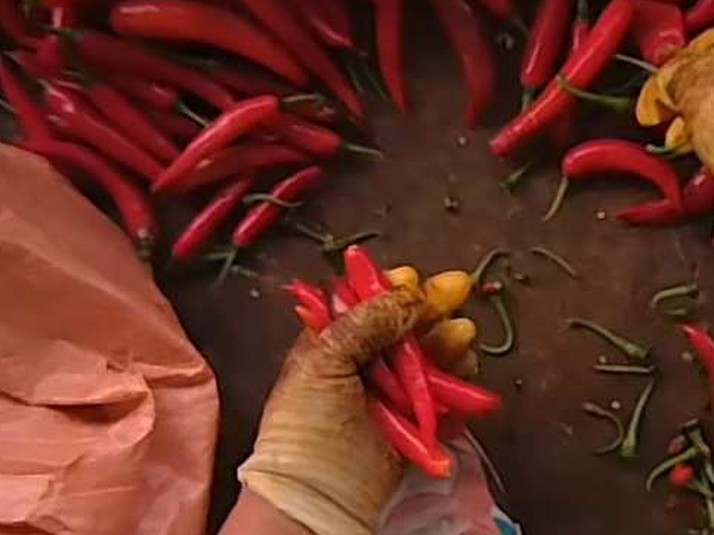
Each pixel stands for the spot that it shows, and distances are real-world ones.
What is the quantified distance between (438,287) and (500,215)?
0.10 metres

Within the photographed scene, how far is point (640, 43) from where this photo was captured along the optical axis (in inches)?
18.22

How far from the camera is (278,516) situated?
0.35 meters

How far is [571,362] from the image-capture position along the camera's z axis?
48.7 centimetres

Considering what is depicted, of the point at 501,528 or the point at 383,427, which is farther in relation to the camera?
the point at 501,528

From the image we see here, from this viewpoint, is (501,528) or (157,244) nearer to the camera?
(501,528)

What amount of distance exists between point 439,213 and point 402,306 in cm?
12.4

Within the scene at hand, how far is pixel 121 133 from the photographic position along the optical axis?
49.6 centimetres

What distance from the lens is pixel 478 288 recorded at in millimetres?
487

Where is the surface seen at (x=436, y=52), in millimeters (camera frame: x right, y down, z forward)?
(47, -125, 485)

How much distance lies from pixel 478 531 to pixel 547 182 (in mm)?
200

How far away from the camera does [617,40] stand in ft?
1.47

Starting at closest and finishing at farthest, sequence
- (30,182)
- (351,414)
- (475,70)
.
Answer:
(351,414), (30,182), (475,70)

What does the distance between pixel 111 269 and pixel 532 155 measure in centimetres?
24.2

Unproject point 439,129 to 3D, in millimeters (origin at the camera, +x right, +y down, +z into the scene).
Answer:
(49, -82, 492)

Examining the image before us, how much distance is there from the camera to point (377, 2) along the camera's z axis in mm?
486

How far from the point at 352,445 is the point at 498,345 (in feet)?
0.50

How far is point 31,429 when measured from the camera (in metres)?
0.40

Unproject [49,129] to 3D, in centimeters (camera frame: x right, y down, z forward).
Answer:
(-18.5, -8.3, 50.3)

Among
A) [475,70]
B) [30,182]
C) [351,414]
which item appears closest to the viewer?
[351,414]

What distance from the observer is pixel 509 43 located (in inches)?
19.10

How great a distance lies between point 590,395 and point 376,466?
169 millimetres
